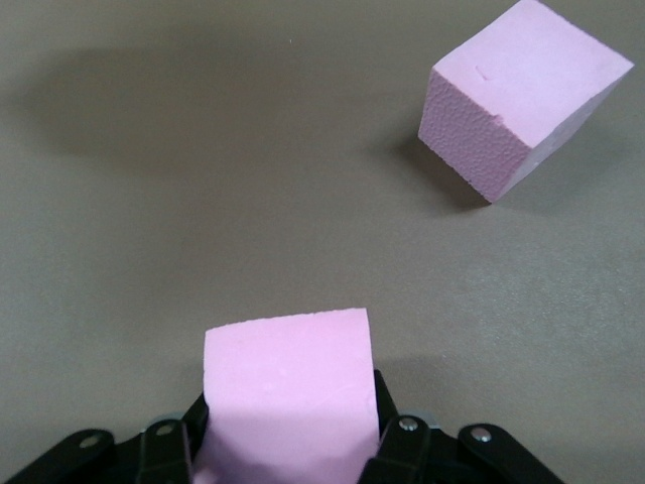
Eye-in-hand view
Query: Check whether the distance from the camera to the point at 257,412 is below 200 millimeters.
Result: Yes
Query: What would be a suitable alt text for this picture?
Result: A black gripper holds one pink block while another sits nearby on a plain grey surface.
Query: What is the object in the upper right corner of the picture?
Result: It is a pink block with a rough-textured side.
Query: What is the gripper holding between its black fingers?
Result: The gripper is holding a pink block.
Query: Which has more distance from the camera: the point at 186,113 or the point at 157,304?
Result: The point at 186,113
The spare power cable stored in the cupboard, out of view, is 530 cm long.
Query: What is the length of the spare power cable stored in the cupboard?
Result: 530 cm
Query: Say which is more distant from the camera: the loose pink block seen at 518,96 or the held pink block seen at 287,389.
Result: The loose pink block
